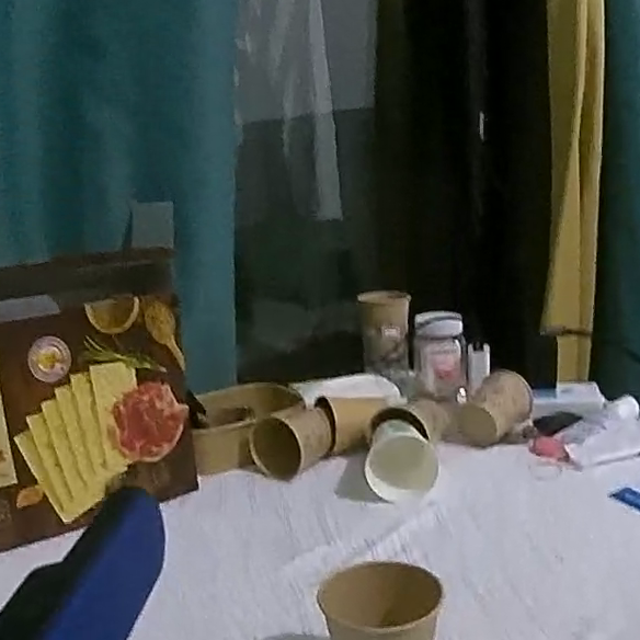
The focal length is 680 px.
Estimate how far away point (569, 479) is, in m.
0.690
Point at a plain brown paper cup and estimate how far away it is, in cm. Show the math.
Position in the image: (286, 442)
Edges: (253, 458), (331, 427)
Apparent size = √((331 - 253)² + (458 - 427)²) = 84 px
True size ≈ 9.6 cm
Depth = focal length · true size / apparent size = 680 · 9.6 / 84 = 77.7 cm
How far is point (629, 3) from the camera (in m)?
1.239
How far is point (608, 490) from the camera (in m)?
0.659
